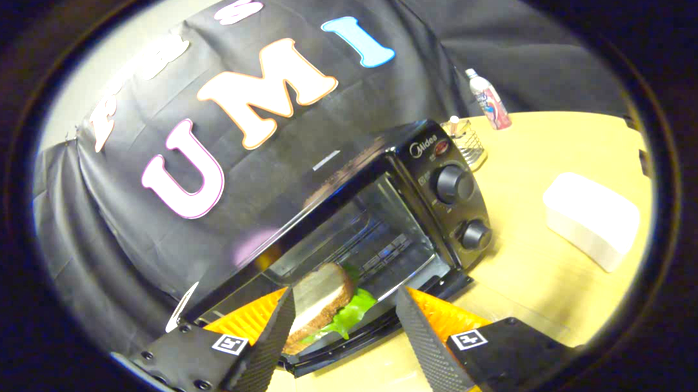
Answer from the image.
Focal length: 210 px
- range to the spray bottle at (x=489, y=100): 39.1 cm
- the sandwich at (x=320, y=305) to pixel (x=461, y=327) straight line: 12.0 cm
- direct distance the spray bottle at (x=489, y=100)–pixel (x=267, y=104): 61.4 cm
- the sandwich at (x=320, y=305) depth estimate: 15.6 cm
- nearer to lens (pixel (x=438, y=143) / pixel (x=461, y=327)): pixel (x=461, y=327)
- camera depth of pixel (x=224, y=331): 6.7 cm
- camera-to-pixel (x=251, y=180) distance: 58.5 cm
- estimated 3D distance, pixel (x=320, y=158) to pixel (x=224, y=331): 59.7 cm
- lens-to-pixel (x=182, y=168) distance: 51.3 cm
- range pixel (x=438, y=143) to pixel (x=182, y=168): 70.1 cm
